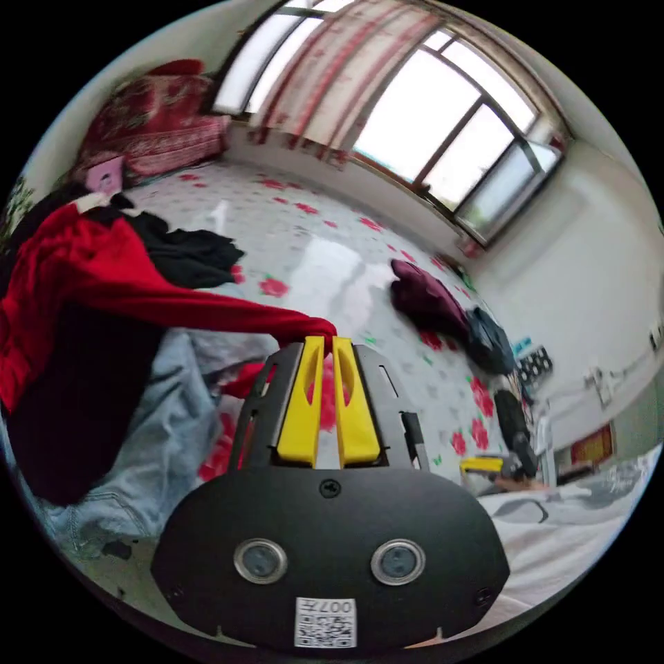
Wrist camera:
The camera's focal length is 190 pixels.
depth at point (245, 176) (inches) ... 41.2
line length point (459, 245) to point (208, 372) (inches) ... 92.5
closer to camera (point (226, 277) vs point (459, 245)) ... point (226, 277)
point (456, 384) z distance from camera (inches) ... 25.8
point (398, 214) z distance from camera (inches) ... 62.1
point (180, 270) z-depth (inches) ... 13.4
